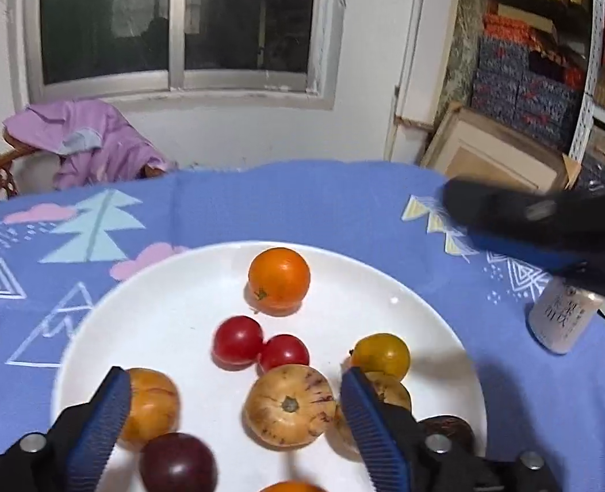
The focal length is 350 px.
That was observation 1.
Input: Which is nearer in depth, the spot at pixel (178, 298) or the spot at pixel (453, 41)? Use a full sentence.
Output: Out of the spot at pixel (178, 298) and the spot at pixel (453, 41), closest to the camera is the spot at pixel (178, 298).
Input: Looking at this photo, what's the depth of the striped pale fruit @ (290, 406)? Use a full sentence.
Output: Looking through the camera, the striped pale fruit @ (290, 406) is about 16.6 centimeters away.
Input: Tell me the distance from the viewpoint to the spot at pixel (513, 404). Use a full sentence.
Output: The spot at pixel (513, 404) is at a depth of 23.1 centimeters.
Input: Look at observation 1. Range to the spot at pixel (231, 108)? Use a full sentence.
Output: By my estimate, the spot at pixel (231, 108) is 119.1 centimeters from the camera.
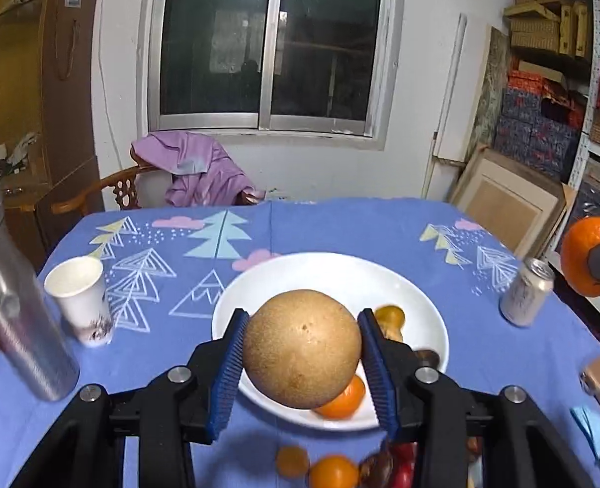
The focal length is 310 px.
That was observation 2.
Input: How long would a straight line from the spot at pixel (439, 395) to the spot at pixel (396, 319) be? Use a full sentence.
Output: The distance from the spot at pixel (439, 395) to the spot at pixel (396, 319) is 26.4 centimeters.
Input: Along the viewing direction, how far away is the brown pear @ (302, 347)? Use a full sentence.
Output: Seen from the camera, the brown pear @ (302, 347) lies at a depth of 10.1 centimeters.
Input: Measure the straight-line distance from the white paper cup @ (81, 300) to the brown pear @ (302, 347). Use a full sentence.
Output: Measured point to point, the white paper cup @ (81, 300) and the brown pear @ (302, 347) are 26.3 centimeters apart.
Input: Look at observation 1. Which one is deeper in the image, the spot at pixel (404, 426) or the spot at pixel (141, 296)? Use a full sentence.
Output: Between the spot at pixel (141, 296) and the spot at pixel (404, 426), the one lying at greater depth is the spot at pixel (141, 296).
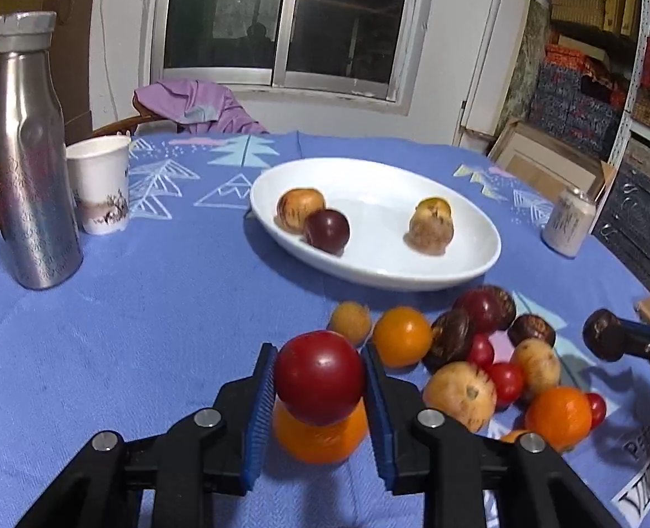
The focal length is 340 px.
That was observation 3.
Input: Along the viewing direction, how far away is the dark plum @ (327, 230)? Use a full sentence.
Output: The dark plum @ (327, 230) is at a depth of 27.5 centimeters.
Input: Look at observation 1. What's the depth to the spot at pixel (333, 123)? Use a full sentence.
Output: The z-distance from the camera to the spot at pixel (333, 123) is 136.6 centimeters.
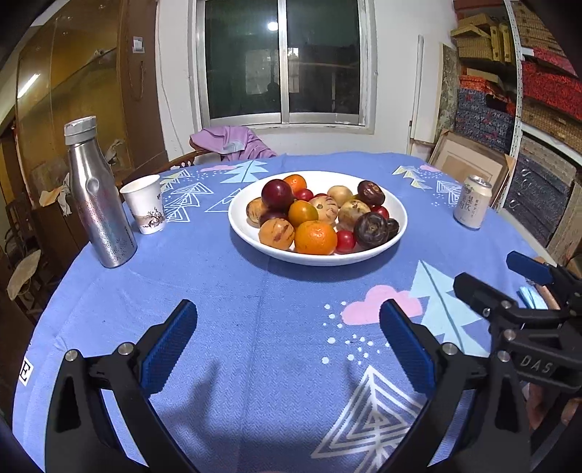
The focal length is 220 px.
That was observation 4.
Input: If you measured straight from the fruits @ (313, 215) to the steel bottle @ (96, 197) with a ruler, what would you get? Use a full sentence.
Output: Measured in 3D, the distance from the fruits @ (313, 215) to the steel bottle @ (96, 197) is 28.6 centimeters.
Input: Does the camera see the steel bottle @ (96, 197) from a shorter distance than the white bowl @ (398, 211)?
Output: Yes
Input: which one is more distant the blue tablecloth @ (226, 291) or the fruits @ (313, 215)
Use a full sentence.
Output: Of the blue tablecloth @ (226, 291) and the fruits @ (313, 215), the one farther from the camera is the fruits.
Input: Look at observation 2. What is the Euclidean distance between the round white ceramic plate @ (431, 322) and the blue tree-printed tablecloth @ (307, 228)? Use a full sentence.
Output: A string stretched from the round white ceramic plate @ (431, 322) to the blue tree-printed tablecloth @ (307, 228) would measure 28.6 centimeters.
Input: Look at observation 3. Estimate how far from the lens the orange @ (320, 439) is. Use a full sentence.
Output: The orange @ (320, 439) appears at a camera distance of 13.0 centimeters.
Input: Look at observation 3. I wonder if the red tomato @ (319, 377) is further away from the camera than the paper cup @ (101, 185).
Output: No
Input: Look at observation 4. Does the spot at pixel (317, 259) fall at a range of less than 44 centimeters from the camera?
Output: Yes
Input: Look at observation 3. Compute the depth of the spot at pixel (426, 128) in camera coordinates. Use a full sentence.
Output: Looking through the camera, the spot at pixel (426, 128) is about 149.2 centimeters away.
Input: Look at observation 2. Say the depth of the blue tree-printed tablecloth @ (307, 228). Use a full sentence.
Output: The blue tree-printed tablecloth @ (307, 228) appears at a camera distance of 54.7 centimeters.
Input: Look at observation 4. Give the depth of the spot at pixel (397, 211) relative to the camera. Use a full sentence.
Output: Measured from the camera, the spot at pixel (397, 211) is 30.2 centimeters away.
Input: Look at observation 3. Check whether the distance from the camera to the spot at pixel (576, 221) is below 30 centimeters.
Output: No
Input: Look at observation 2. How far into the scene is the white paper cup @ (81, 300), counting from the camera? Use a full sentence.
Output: Relative to the camera, the white paper cup @ (81, 300) sits at a depth of 24.5 centimeters.
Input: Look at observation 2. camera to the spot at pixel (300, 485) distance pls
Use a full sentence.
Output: The distance between the lens and the spot at pixel (300, 485) is 19.3 centimeters.
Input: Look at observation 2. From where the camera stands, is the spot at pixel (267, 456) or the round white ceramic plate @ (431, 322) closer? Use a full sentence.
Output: In the comparison between the spot at pixel (267, 456) and the round white ceramic plate @ (431, 322), the closer to the camera is the spot at pixel (267, 456).
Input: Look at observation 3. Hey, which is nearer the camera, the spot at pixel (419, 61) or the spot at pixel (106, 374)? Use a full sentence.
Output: Weighing the spot at pixel (419, 61) against the spot at pixel (106, 374) for camera distance, the nearer is the spot at pixel (106, 374).
